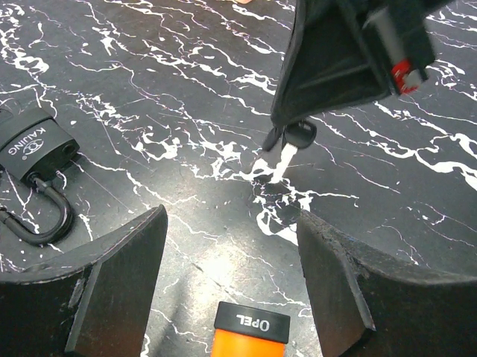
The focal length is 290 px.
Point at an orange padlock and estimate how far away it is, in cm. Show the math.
Location: (247, 331)
Edge pixels: (216, 329), (289, 337)
Size in the image = sqrt((289 - 216)**2 + (337 - 329)**2) = 73 px
Physical size ~ 4.4 cm
Depth = focal length * physical size / size in the image = 290 * 4.4 / 73 = 17.5 cm
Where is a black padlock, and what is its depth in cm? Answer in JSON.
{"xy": [37, 148], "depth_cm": 23.0}
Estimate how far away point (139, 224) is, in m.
0.119
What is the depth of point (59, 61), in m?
0.326
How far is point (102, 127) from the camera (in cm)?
27.8
